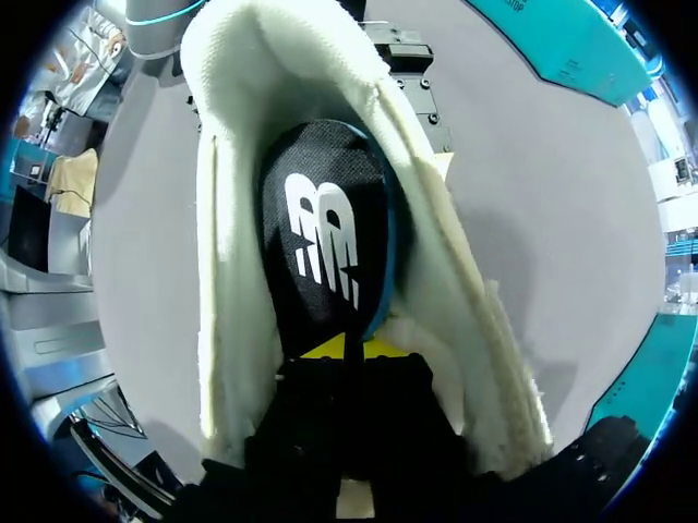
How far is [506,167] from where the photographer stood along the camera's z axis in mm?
138

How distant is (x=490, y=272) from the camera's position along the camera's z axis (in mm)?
135

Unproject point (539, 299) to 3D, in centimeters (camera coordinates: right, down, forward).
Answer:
(14.1, 3.7, 13.1)

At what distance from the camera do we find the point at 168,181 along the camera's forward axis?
153 millimetres

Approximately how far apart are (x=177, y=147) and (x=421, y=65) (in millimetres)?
212

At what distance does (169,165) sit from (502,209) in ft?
0.923

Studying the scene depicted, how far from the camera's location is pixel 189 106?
0.158 m

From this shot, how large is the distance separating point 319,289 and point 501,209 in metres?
0.132

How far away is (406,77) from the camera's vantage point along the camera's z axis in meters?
0.092

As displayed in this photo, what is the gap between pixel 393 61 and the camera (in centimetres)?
8.4

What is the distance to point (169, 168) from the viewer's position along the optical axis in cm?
15.4

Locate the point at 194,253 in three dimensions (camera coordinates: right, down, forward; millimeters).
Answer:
(-121, 2, 147)

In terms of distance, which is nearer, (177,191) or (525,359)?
(525,359)

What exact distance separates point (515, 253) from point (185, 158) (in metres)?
0.275

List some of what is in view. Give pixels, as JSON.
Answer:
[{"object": "black insole", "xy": [322, 240]}]

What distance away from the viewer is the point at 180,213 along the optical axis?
150 mm
